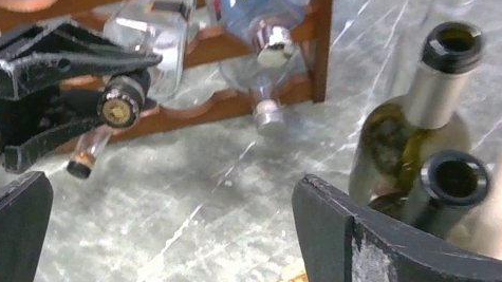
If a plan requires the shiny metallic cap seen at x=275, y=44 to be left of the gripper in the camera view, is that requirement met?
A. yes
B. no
B
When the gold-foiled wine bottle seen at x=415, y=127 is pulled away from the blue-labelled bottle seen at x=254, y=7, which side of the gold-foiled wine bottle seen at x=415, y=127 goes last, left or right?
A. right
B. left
B
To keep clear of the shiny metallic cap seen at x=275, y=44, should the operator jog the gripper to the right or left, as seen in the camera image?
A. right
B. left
B
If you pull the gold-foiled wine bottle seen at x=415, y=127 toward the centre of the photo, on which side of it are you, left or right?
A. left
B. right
A
